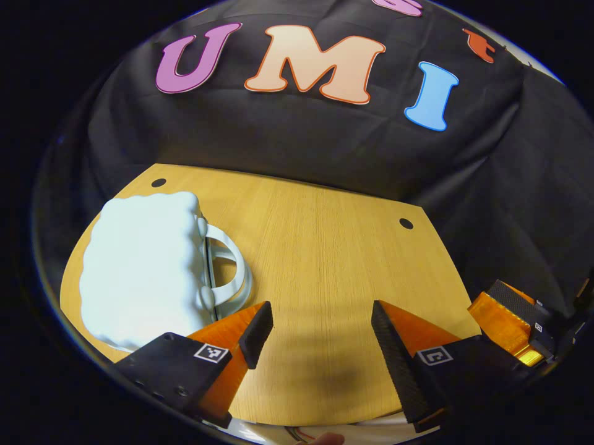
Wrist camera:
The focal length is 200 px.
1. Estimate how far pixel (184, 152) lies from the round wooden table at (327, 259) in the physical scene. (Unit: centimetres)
60.6 cm
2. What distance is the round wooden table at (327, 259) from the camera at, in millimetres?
418 mm
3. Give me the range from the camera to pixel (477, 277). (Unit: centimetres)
54.2 cm
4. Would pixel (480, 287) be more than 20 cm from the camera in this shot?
yep
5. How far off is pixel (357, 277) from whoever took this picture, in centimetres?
39.1 cm
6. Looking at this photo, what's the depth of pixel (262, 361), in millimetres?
234 mm
